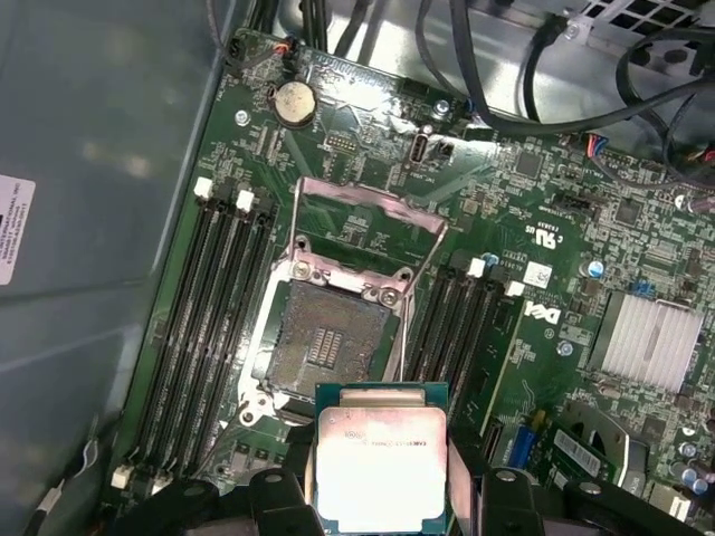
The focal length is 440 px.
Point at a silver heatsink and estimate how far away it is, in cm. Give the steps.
Pixel: (646, 340)
Edge pixels: (601, 326), (692, 353)
Span in pixels = sqrt((692 - 601)**2 + (353 - 326)**2) = 95 px
True span ~ 4.7 cm
Depth = focal length * true span / span in pixels = 440 * 4.7 / 95 = 21.8 cm
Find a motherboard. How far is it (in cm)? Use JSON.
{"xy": [369, 237], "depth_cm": 22.9}
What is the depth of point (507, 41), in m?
0.239
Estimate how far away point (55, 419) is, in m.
0.175
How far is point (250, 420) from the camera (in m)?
0.232
